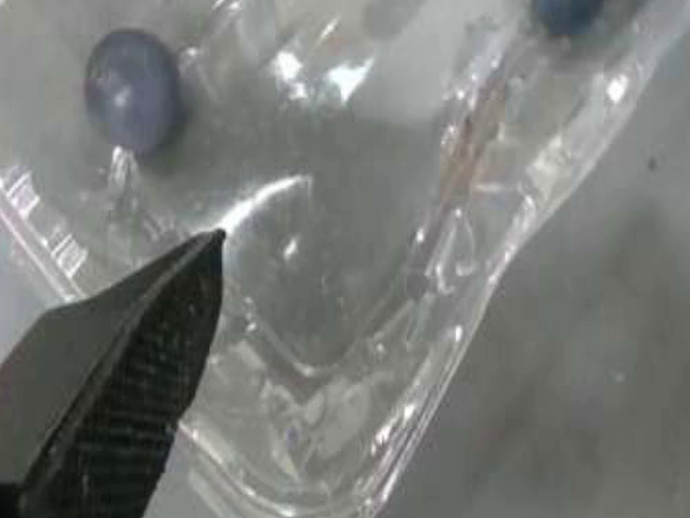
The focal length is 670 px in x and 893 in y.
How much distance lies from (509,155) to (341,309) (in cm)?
4.9

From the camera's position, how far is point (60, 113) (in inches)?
6.15

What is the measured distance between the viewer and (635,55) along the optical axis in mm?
163

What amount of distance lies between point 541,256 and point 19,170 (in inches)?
4.61

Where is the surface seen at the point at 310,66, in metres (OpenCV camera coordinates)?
(-0.008, -0.035, 0.160)

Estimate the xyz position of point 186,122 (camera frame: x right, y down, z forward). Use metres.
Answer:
(-0.035, -0.023, 0.157)

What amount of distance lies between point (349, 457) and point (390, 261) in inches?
1.32

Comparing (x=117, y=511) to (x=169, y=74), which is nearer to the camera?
(x=117, y=511)

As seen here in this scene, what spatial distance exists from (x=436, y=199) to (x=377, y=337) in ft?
0.09

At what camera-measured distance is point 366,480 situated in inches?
5.65

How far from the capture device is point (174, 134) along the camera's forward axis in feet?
0.51

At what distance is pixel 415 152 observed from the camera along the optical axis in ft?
0.51

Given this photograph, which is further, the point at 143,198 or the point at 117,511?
the point at 143,198

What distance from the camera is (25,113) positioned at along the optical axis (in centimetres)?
15.6

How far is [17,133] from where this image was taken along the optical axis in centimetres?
15.5

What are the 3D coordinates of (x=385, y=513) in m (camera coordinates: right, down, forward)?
(0.009, 0.040, 0.142)

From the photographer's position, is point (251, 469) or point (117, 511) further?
point (251, 469)

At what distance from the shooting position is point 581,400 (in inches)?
5.79

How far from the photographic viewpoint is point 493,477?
0.472 feet

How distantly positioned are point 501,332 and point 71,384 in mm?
94
